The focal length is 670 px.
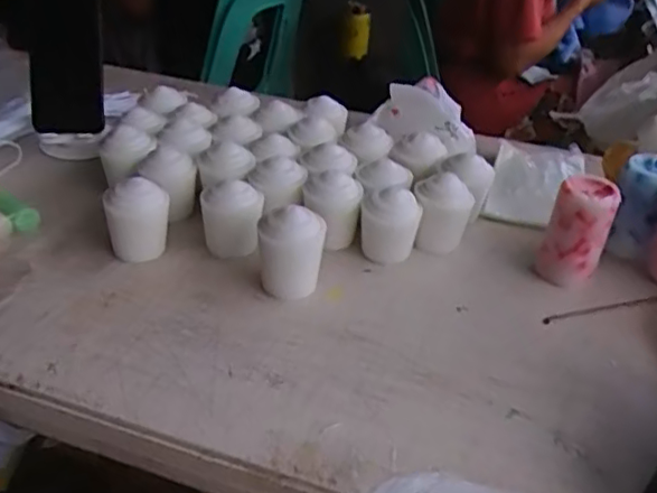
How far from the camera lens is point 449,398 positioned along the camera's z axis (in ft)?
1.625

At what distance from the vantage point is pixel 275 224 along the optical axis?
546mm

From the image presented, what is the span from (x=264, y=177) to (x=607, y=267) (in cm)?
34.2

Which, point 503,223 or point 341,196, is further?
point 503,223

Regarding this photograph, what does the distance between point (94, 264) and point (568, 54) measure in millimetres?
1174

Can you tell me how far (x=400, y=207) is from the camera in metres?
0.620

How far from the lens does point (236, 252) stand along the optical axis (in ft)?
2.040

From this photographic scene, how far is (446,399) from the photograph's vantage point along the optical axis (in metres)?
0.492

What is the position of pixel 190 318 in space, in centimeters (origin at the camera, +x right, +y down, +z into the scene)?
(-11.4, 6.0, 55.1)

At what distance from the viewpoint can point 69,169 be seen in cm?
77.6

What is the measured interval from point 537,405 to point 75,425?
338 mm

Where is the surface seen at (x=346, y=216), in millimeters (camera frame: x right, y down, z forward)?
(17, -28, 635)

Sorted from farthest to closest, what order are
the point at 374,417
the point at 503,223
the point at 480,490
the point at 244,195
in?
1. the point at 503,223
2. the point at 244,195
3. the point at 374,417
4. the point at 480,490

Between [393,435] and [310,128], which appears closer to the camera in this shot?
[393,435]

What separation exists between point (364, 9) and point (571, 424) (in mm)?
2010

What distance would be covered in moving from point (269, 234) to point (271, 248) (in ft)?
0.044

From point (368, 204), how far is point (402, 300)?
9.8 centimetres

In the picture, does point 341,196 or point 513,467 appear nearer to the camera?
point 513,467

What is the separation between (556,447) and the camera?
0.459m

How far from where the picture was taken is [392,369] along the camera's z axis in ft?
1.704

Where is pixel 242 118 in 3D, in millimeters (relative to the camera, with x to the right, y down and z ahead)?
(-94, -140, 728)

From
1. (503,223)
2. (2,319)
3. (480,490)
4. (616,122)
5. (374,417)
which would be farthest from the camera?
(616,122)

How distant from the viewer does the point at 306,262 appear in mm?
575
